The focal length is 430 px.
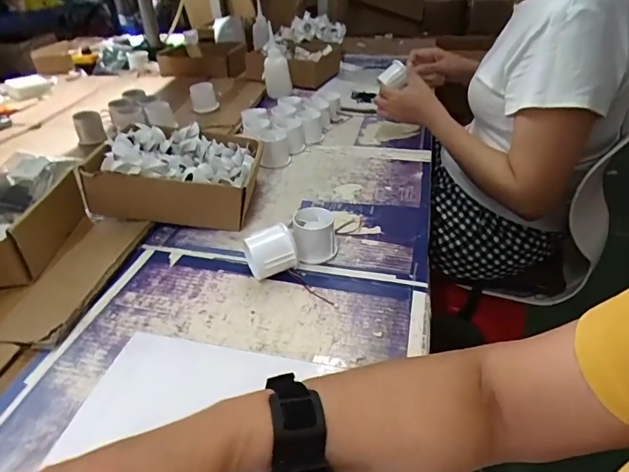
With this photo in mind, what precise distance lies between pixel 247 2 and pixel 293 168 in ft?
4.103

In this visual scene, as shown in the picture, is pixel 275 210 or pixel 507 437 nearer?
pixel 507 437

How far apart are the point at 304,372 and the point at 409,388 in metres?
0.123

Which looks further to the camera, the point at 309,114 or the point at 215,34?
the point at 215,34

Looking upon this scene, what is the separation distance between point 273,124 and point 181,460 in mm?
667

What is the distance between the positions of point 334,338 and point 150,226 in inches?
11.94

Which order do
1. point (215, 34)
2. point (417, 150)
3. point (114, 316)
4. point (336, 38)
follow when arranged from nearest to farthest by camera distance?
point (114, 316) → point (417, 150) → point (336, 38) → point (215, 34)

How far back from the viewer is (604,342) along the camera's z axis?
0.249 m

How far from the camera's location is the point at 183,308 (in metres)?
0.475

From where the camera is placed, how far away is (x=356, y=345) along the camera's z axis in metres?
0.429

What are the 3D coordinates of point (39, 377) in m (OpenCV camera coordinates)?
(-0.258, 0.132, 0.405)

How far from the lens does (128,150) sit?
0.594 metres

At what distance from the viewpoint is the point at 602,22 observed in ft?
1.875

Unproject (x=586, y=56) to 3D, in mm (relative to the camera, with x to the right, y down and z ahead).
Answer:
(367, -242, 583)

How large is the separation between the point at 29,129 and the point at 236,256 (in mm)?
710

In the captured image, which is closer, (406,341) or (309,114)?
(406,341)

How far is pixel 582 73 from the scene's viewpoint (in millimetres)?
590

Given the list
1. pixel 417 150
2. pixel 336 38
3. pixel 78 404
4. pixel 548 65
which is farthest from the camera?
pixel 336 38

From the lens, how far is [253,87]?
3.623 feet

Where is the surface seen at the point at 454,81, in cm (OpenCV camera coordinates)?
(29.7, -32.8, 91.9)

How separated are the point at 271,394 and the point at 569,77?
1.911 feet

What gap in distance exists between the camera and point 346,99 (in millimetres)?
995

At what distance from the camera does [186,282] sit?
1.673ft
